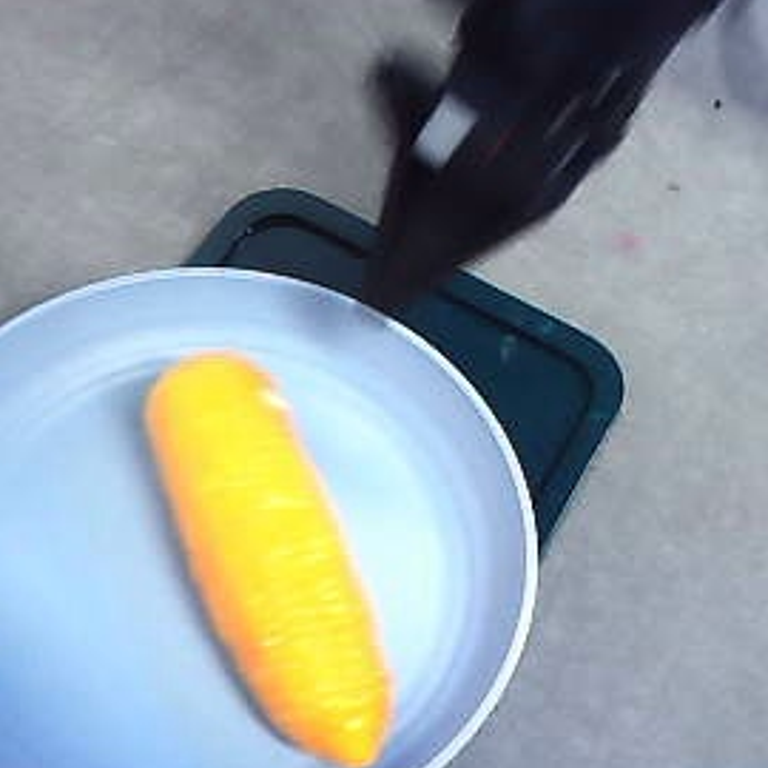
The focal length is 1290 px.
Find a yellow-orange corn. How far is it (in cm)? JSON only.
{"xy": [271, 567], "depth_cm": 40.0}
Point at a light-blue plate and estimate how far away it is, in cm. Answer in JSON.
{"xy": [49, 655], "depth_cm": 40.8}
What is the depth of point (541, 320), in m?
0.489
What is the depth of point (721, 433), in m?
0.485
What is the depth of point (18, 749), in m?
0.385
